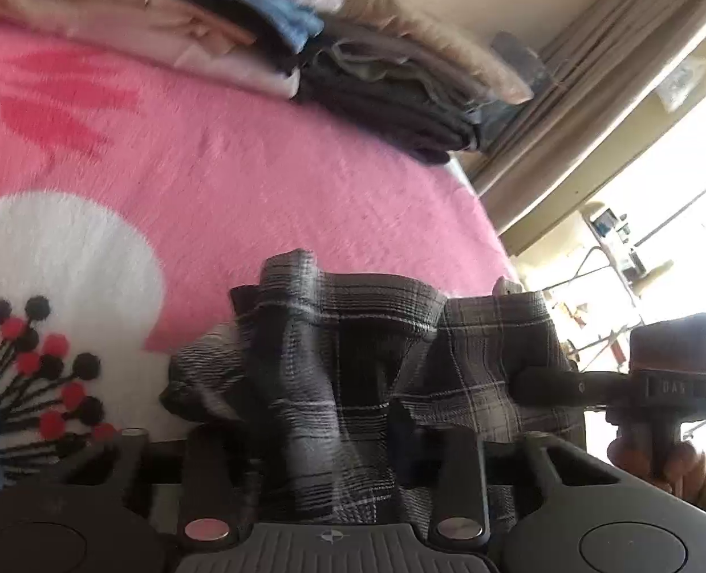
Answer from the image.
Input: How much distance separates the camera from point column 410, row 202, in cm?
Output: 34.3 cm
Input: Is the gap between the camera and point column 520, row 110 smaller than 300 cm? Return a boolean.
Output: True
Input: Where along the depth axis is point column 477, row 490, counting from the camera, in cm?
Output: 7.3 cm
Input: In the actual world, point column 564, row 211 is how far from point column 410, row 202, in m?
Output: 1.382 m
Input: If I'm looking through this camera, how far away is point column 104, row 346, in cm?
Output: 12.9 cm
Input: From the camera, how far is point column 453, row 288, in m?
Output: 0.298 m
